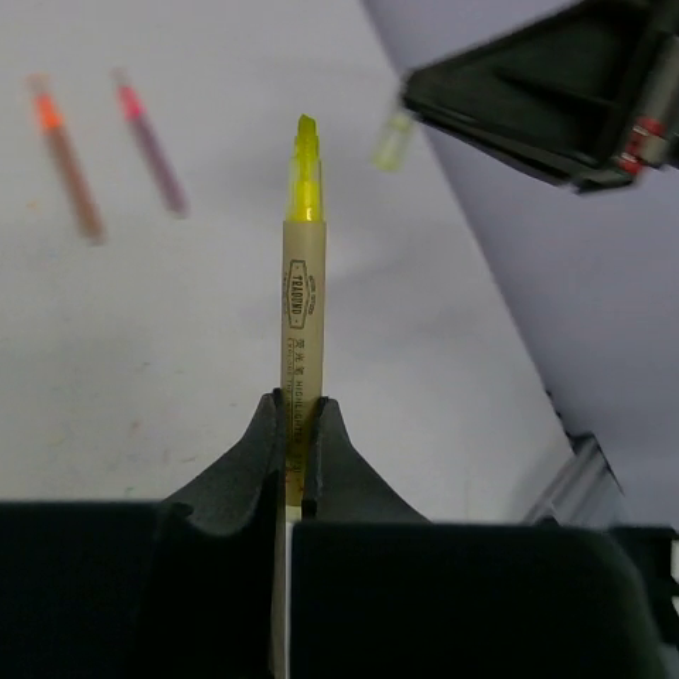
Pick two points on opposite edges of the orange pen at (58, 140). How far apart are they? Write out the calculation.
Actual size ≈ 12.2 cm
Edges: (34, 77), (97, 242)
Size in pixels = √((97 - 34)² + (242 - 77)²) = 177 px
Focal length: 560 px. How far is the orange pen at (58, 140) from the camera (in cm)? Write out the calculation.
Distance from the camera = focal length × actual size / size in pixels = 560 × 12.2 / 177 = 38.6 cm
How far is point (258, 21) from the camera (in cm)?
54.9
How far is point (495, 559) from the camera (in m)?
0.03
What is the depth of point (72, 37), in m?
0.40
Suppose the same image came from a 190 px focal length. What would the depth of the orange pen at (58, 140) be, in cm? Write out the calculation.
Distance from the camera = focal length × actual size / size in pixels = 190 × 12.2 / 177 = 13.1 cm
